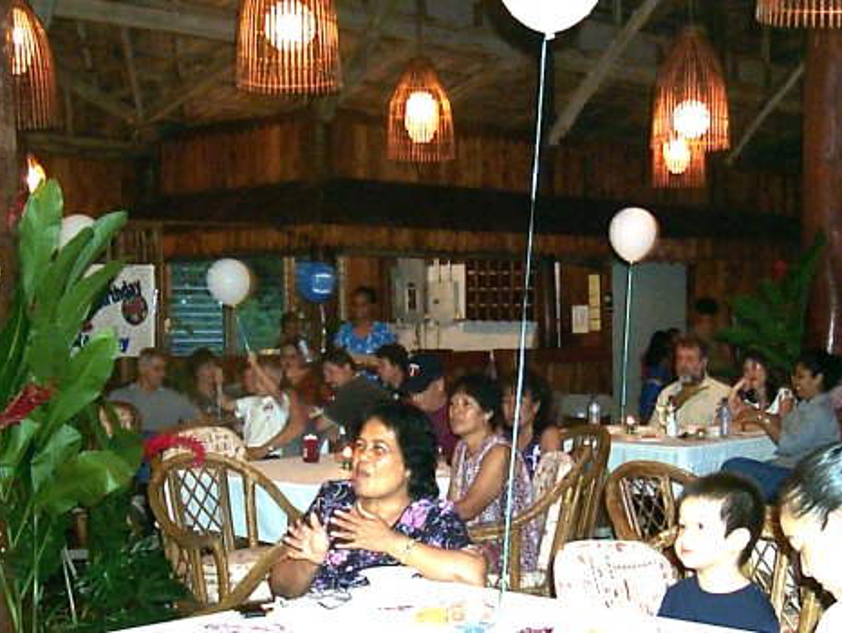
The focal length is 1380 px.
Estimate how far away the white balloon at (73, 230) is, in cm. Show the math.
Edges: (58, 246), (93, 219)
Actual span: about 25.2 cm
Apparent span = sqrt((93 - 58)^2 + (246 - 219)^2) = 44 px
Distance = focal length * actual span / apparent span = 1380 * 25.2 / 44 = 790.4 cm
